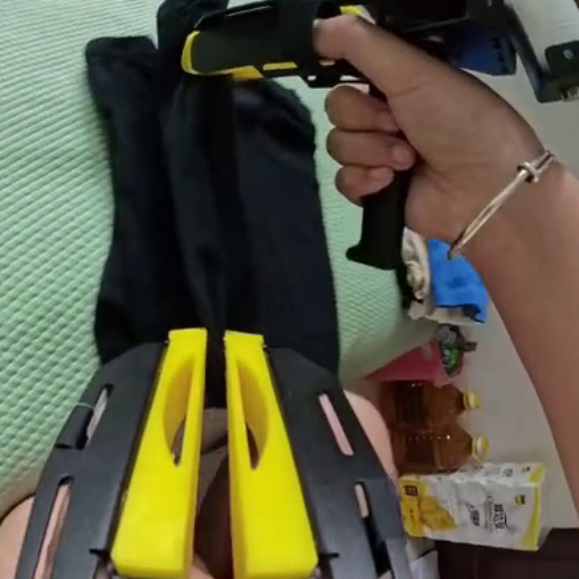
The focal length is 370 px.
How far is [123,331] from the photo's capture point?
8.77 inches

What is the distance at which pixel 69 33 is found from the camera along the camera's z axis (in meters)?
0.25

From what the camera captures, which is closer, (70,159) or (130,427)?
(130,427)

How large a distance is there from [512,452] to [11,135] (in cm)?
149.9

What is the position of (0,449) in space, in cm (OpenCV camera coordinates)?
(-16.5, 8.8, 15.6)

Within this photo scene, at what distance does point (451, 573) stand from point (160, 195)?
208.9cm

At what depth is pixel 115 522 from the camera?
2.24 inches

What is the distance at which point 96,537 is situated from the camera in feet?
0.17

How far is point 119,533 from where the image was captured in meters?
0.06

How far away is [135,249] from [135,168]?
0.06 metres

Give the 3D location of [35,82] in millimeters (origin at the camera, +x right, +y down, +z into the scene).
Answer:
(-182, -168, 220)

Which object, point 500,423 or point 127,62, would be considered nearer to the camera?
point 127,62

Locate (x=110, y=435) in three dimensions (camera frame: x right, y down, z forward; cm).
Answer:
(-4.1, 3.3, 7.4)

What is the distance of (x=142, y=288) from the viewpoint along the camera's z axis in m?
0.23

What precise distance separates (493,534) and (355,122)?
142.5 centimetres

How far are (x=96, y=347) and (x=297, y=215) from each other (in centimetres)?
23.1

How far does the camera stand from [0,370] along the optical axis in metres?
0.17

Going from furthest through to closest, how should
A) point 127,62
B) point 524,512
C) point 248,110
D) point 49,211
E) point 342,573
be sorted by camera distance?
point 524,512 > point 248,110 > point 127,62 > point 49,211 > point 342,573

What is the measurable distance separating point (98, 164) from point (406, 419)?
1.26 m

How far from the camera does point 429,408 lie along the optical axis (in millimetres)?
1177

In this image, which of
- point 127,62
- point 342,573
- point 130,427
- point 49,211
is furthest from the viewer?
point 127,62

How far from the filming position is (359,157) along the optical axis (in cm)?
18.9

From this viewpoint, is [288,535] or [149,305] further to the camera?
[149,305]
